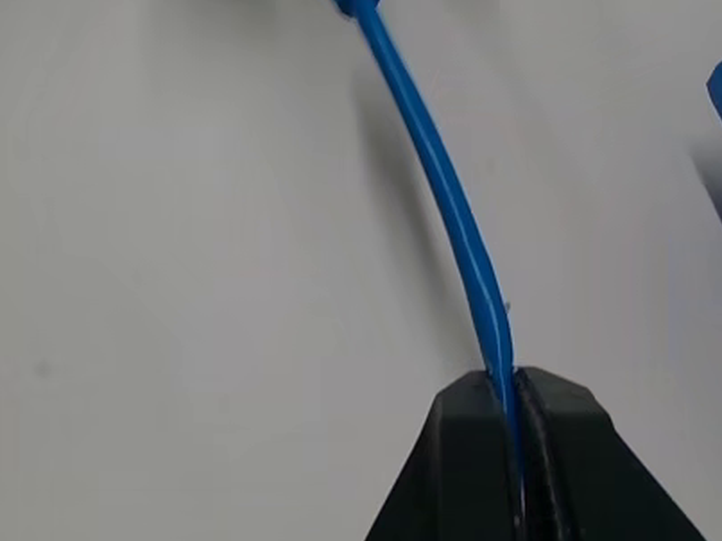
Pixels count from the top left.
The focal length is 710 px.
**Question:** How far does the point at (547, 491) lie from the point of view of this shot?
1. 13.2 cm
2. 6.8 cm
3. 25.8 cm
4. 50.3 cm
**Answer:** 2

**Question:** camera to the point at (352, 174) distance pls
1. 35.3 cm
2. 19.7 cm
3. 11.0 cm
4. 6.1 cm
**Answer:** 2

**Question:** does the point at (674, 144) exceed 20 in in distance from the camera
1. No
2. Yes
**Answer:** 1

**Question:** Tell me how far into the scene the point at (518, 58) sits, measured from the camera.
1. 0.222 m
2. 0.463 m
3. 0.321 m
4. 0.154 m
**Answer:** 1

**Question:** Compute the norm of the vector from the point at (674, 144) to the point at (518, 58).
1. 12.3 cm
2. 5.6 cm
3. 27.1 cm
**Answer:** 2

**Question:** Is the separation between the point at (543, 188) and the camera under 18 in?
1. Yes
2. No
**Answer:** 1

